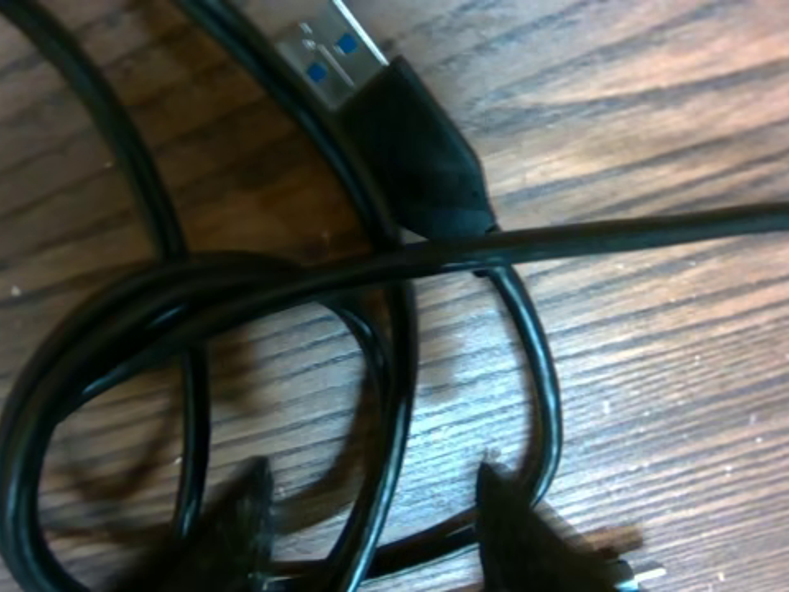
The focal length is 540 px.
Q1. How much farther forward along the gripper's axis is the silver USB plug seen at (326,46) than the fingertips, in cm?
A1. 1.9 cm

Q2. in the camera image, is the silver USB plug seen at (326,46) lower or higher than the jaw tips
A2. higher

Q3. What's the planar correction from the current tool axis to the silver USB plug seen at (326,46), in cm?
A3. 0.7 cm left and 7.1 cm up

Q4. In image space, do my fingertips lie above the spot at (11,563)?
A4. yes

